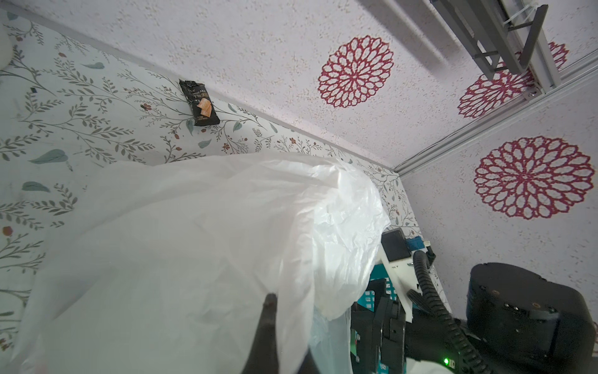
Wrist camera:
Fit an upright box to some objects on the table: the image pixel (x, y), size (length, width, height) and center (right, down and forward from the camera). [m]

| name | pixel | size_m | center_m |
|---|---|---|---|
| black snack packet | [204, 114] | [0.082, 0.045, 0.034] | [-0.188, -0.147, 0.382] |

